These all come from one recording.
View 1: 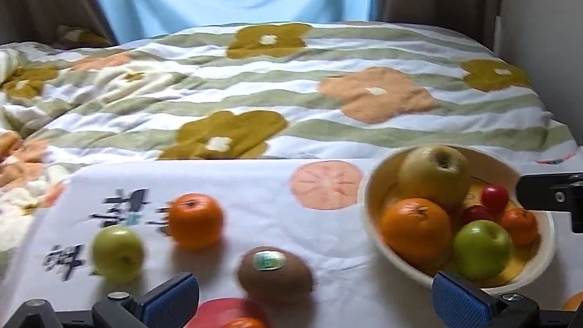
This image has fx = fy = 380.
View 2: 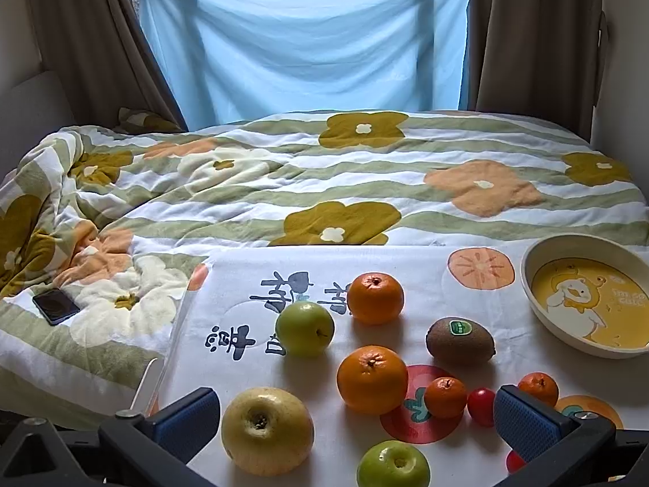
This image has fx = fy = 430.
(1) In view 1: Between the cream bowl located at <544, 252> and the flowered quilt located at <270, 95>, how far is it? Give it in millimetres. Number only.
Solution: 747
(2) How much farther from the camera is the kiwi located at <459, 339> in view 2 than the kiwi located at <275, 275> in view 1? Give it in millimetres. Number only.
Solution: 83
